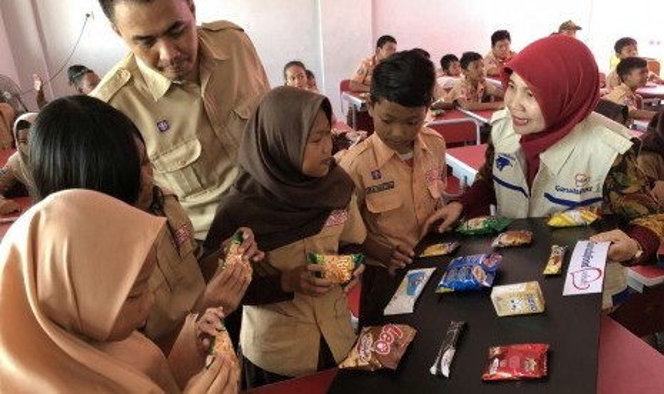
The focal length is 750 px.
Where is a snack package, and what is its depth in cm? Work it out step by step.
Position in the image: (379, 347)
Opposite edges: (340, 367), (416, 330)
Span in pixels = sqrt((416 - 340)**2 + (367 - 330)**2) = 85 px
Actual span ~ 16.0 cm
Depth = focal length * actual span / span in pixels = 750 * 16.0 / 85 = 141.2 cm
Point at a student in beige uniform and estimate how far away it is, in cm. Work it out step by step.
Position in the image: (289, 234)
Opposite edges: (286, 86), (294, 374)
Span in pixels = sqrt((294 - 286)**2 + (374 - 86)**2) = 288 px
Actual span ~ 67.8 cm
Depth = focal length * actual span / span in pixels = 750 * 67.8 / 288 = 176.6 cm
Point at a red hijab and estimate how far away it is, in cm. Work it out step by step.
Position in the image: (556, 89)
Opposite edges: (530, 184), (563, 36)
Span in pixels = sqrt((563 - 530)**2 + (184 - 36)**2) = 152 px
Actual span ~ 38.5 cm
Depth = focal length * actual span / span in pixels = 750 * 38.5 / 152 = 190.0 cm
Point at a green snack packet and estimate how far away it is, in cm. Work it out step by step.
Position in the image: (336, 266)
Opposite edges: (309, 261), (359, 266)
Span in pixels = sqrt((359 - 309)**2 + (266 - 261)**2) = 50 px
Actual span ~ 10.9 cm
Depth = focal length * actual span / span in pixels = 750 * 10.9 / 50 = 163.5 cm
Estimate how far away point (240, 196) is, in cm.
174.8
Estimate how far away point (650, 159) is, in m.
2.785
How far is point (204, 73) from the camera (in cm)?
191.8
